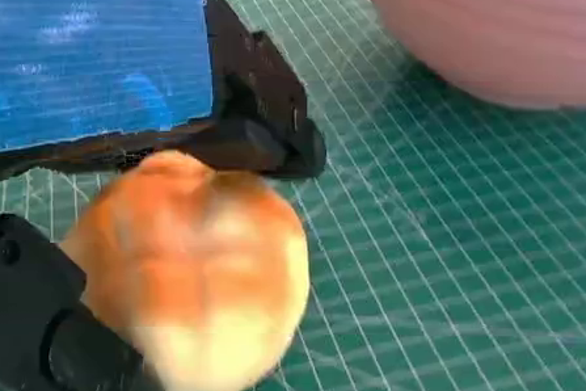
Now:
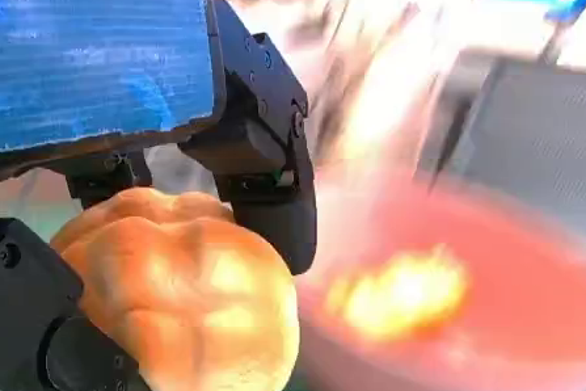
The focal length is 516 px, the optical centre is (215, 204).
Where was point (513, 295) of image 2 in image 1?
out of view
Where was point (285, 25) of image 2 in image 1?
out of view
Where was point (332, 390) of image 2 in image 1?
[459, 16]
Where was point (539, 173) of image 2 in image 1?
out of view
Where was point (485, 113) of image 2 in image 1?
out of view
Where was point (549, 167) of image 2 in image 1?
out of view
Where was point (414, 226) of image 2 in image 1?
out of view
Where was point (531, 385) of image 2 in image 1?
out of view
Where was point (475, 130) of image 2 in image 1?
out of view
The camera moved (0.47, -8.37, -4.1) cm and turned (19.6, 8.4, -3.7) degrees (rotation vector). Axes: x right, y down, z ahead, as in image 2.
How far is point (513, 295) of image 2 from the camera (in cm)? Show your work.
Same point in image 1: out of view, so can't triangulate
Depth by eye ~ 32.4 cm
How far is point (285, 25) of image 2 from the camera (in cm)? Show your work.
Same point in image 1: out of view, so can't triangulate
Depth by eye ~ 133.6 cm
